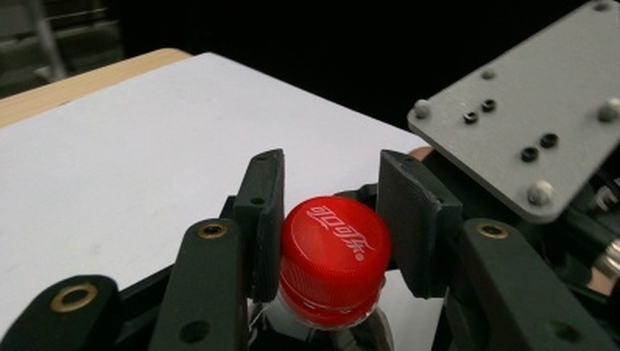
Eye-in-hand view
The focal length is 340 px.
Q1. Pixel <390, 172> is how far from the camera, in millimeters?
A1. about 101 mm

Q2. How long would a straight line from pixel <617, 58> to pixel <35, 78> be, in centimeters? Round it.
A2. about 202 cm

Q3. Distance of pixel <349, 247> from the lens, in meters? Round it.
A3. about 0.09 m

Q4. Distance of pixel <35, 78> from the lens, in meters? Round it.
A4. about 1.54 m

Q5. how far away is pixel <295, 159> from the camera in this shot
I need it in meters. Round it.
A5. about 0.42 m

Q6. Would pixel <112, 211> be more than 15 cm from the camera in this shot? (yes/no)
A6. yes

